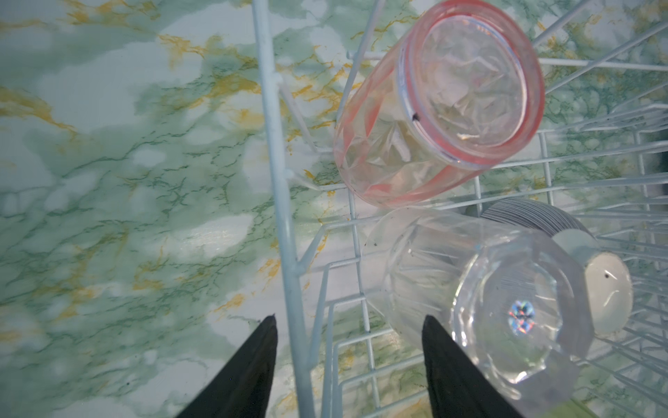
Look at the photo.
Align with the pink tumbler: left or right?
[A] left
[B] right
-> B
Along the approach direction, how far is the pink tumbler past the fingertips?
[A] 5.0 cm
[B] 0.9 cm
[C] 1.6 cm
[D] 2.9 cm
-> D
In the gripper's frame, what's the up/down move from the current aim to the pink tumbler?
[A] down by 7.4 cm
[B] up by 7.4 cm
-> B
